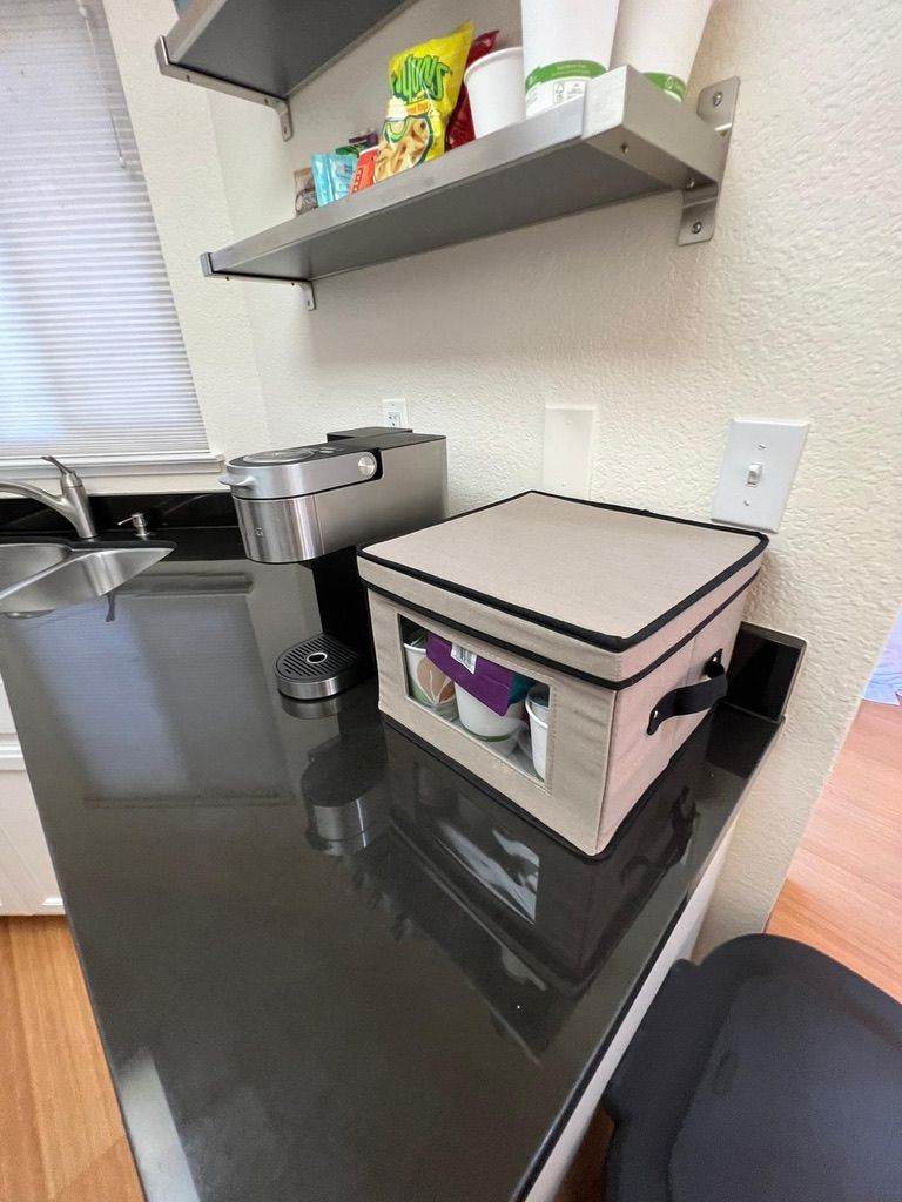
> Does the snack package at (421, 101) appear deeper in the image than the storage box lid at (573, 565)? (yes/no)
Yes.
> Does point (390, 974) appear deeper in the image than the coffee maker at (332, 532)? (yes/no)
No.
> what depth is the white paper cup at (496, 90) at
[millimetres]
558
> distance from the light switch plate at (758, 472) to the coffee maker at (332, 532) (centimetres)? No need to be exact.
46
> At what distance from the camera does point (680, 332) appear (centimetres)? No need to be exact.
63
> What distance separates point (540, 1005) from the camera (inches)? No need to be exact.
17
